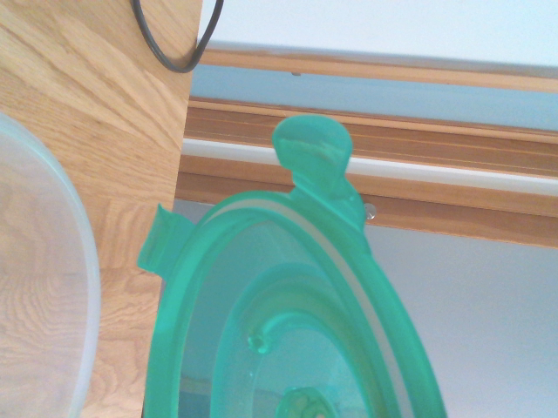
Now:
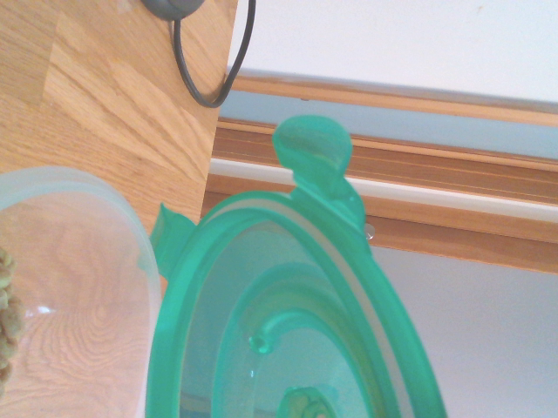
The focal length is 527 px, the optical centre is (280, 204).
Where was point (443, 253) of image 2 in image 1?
[444, 231]
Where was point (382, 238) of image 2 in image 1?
[383, 217]
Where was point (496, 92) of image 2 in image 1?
[488, 59]
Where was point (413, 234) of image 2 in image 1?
[414, 212]
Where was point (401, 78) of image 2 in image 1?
[390, 47]
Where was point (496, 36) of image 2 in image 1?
out of view
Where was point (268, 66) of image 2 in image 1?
[253, 38]
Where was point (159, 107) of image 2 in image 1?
[119, 69]
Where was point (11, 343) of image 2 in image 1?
out of view
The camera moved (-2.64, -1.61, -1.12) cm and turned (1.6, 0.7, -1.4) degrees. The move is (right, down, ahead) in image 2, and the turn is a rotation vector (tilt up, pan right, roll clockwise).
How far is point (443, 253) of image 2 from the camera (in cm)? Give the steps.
In image 1: (444, 231)
Lens distortion: small
With the camera's turn undone = (444, 231) rotated by (-1.6, -0.7, 1.4) degrees = (436, 250)
Disparity in x = 436 - 443 = -7 px, too small to triangulate
Estimated depth ~ 195.5 cm
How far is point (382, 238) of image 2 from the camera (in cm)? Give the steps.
In image 1: (383, 217)
Lens distortion: small
With the camera's turn undone = (383, 217) rotated by (-1.6, -0.7, 1.4) degrees = (376, 234)
Disparity in x = 376 - 382 = -6 px, too small to triangulate
Estimated depth ~ 196.1 cm
